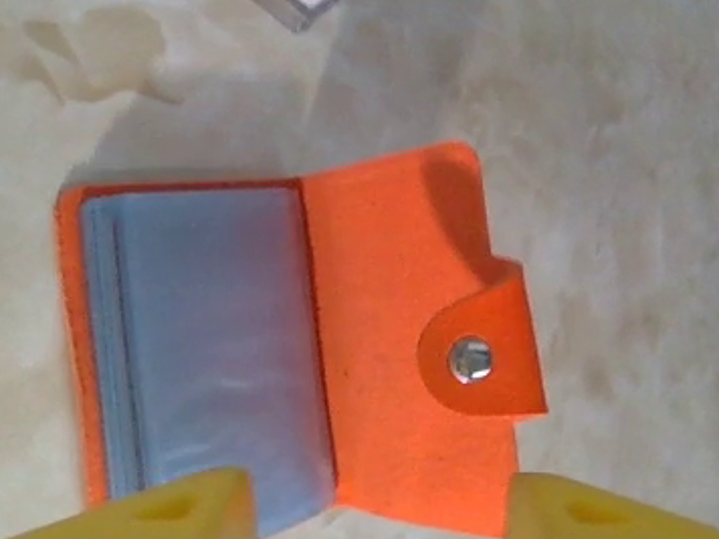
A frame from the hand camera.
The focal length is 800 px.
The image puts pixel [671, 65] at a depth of nineteen inches.
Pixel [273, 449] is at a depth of nine inches.
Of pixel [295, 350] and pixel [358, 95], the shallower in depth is pixel [295, 350].
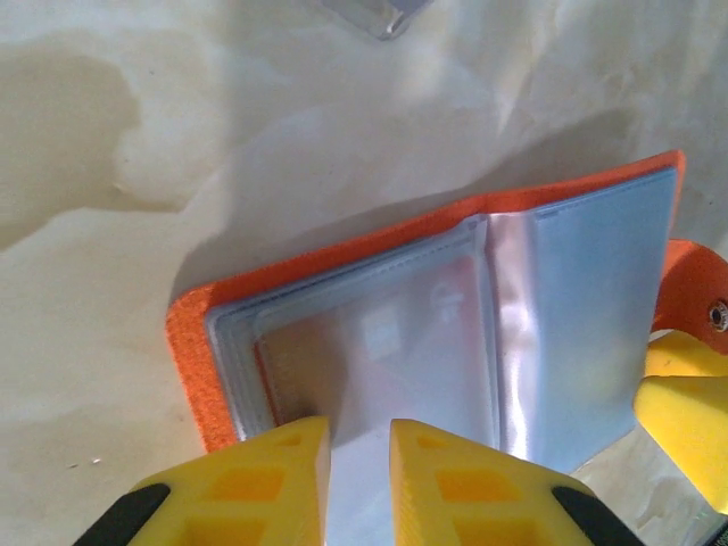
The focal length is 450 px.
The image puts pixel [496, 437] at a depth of five inches.
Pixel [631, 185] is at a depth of five inches.
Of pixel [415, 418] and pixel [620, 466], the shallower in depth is pixel [415, 418].
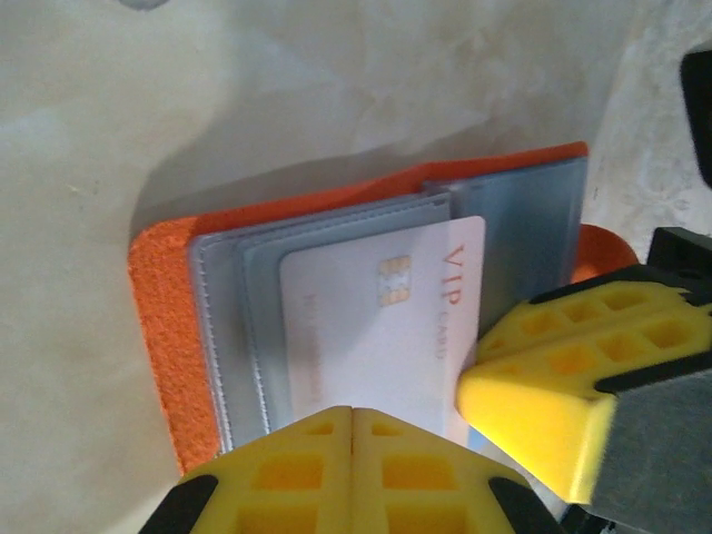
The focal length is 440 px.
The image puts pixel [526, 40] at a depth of six inches.
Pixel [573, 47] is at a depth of six inches.
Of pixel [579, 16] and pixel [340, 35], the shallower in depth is pixel [340, 35].
